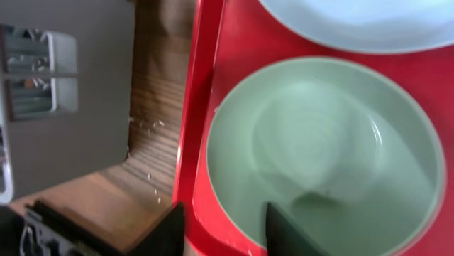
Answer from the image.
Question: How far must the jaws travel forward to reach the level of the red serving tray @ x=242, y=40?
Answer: roughly 4.4 inches

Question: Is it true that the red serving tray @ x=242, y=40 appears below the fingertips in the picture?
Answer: no

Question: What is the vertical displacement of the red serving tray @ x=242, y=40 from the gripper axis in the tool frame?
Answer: 2.3 inches up

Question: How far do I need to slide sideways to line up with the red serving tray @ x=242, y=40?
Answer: 0.5 inches to the right

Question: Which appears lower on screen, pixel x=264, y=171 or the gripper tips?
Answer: the gripper tips

